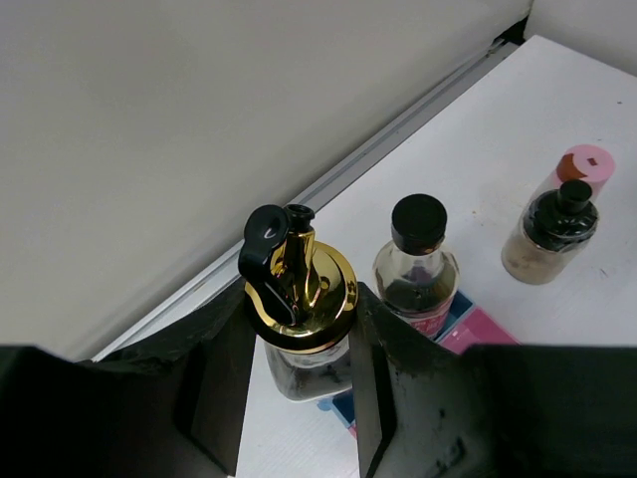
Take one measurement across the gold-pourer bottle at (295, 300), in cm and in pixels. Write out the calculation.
Physical size ~ 3.4 cm
Endpoints: (249, 309), (357, 289)
Apparent size = sqrt((357 - 249)**2 + (309 - 289)**2) = 110 px
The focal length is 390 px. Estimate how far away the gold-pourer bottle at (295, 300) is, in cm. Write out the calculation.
Depth = focal length * physical size / apparent size = 390 * 3.4 / 110 = 12.1 cm
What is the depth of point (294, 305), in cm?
11.6
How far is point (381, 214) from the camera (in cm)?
51.7
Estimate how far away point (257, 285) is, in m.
0.112
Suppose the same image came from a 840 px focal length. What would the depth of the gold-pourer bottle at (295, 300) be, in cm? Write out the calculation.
Depth = focal length * physical size / apparent size = 840 * 3.4 / 110 = 26.0 cm
